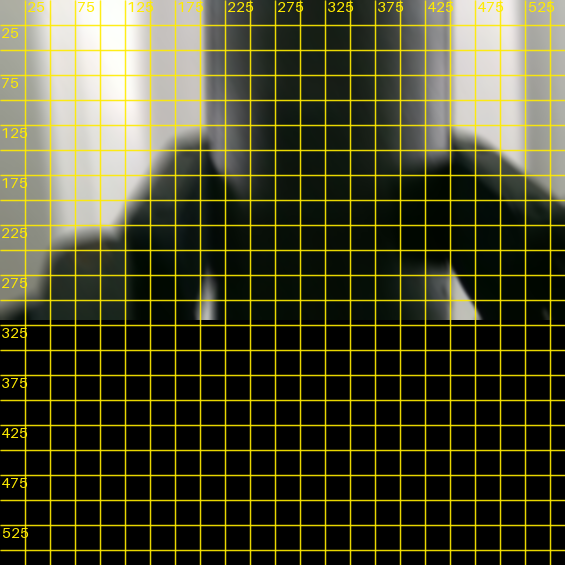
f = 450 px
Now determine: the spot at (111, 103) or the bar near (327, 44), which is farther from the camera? the spot at (111, 103)
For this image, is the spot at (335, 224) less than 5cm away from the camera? no
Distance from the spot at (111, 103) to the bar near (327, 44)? about 8.8cm
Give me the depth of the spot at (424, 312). about 8.0cm
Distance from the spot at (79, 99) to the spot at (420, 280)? about 11.3cm
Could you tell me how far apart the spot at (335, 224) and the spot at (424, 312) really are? about 2.2cm
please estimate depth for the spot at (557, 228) about 6.6cm
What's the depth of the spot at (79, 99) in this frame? about 13.8cm
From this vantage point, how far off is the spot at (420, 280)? about 8.0cm
